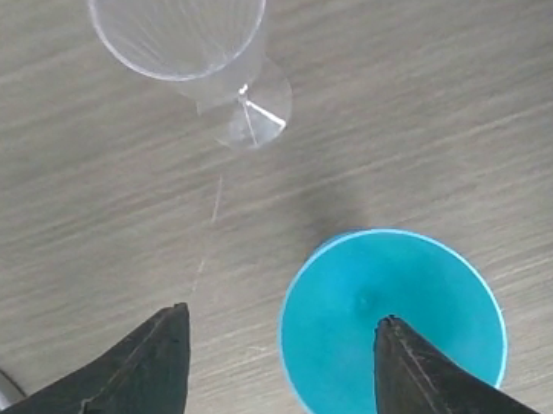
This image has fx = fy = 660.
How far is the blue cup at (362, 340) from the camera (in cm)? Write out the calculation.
Real span ≈ 8.2 cm
Endpoints: (288, 380), (482, 276)
Span in pixels = √((482 − 288)² + (380 − 276)²) = 220 px
Depth = focal length × real span ÷ span in pixels = 660 × 8.2 ÷ 220 = 24.6 cm
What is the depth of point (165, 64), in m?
0.210
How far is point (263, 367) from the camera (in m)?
0.417
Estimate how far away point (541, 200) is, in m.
0.407
